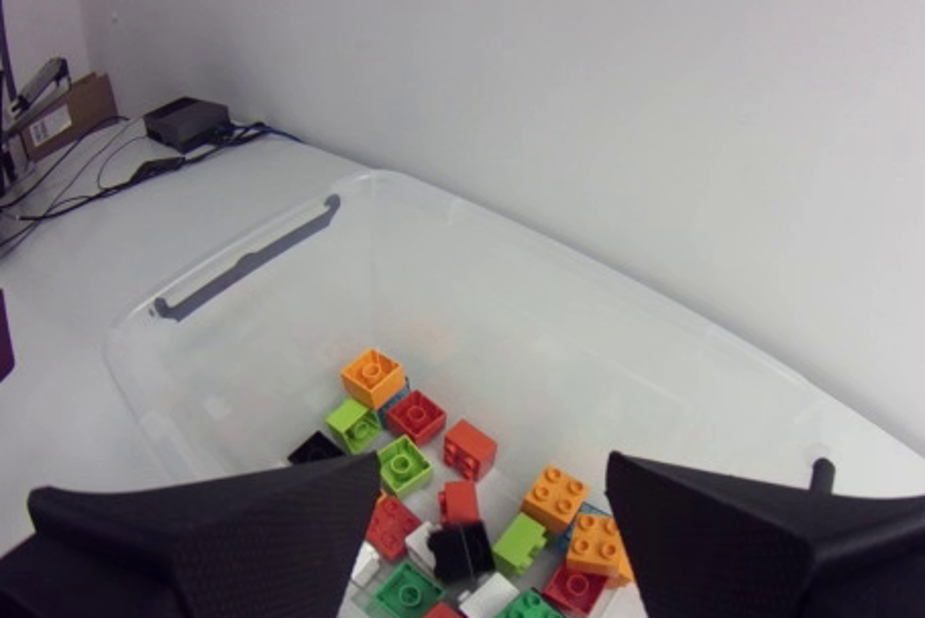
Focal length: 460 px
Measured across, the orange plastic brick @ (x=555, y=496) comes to 3.1 cm.
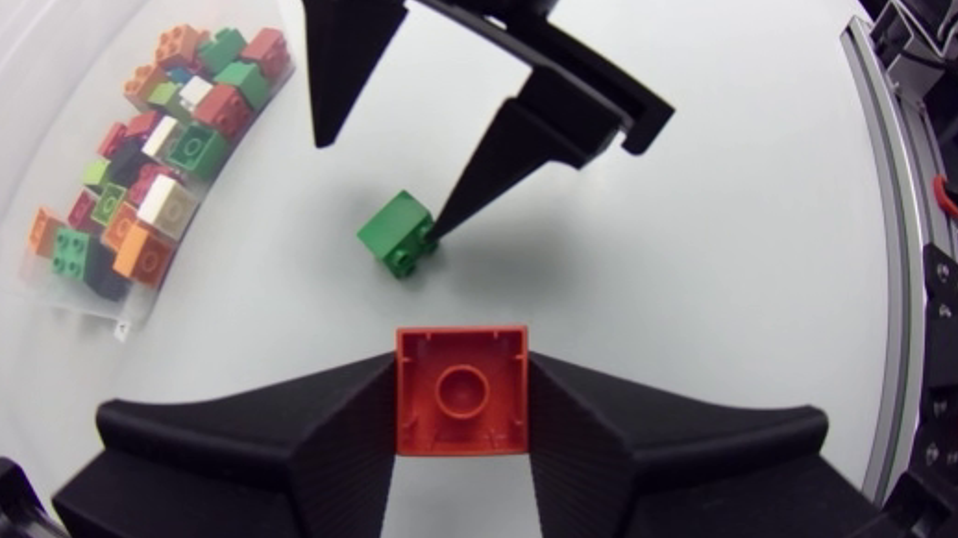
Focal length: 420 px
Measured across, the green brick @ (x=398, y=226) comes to 3.1 cm.
